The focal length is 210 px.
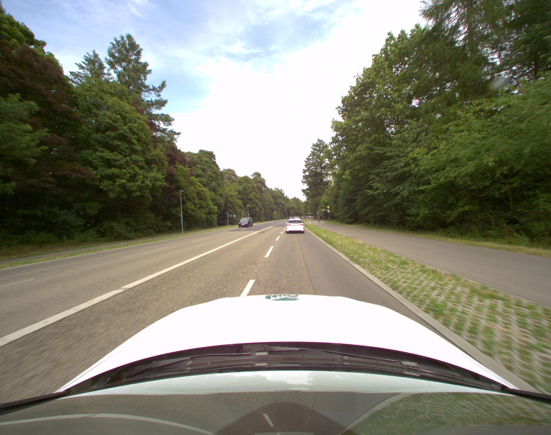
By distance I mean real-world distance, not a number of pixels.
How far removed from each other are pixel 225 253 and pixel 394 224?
16.9 meters

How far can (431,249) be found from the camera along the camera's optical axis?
27.4 ft

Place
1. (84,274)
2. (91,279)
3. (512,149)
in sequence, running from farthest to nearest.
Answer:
(512,149) → (84,274) → (91,279)

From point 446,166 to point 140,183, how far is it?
2116 centimetres

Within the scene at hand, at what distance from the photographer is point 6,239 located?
547 inches

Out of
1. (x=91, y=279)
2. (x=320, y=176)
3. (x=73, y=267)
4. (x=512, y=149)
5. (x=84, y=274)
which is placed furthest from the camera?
(x=320, y=176)

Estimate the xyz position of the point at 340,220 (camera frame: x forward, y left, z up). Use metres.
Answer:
(40.17, -11.99, -0.84)

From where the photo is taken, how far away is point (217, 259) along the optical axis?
7743 mm

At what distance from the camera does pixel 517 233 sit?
28.9 ft

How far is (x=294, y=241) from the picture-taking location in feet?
43.7

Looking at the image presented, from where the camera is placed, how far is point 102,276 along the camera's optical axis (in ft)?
18.3

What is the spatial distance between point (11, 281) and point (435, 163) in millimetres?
18376

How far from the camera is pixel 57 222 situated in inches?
593

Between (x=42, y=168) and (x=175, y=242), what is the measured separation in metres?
9.28

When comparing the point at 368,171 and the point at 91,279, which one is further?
the point at 368,171

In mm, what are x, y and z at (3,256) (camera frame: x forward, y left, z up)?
(11066, 14788, -2123)

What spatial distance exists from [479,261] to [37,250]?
22.0 metres

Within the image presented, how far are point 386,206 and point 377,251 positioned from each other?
14.8m

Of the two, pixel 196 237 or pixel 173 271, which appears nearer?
pixel 173 271

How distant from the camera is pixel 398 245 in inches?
382

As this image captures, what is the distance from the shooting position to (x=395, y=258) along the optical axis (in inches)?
274

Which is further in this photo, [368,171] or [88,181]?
[368,171]

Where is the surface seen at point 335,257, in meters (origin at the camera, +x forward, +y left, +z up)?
(7.72, -2.09, -1.52)
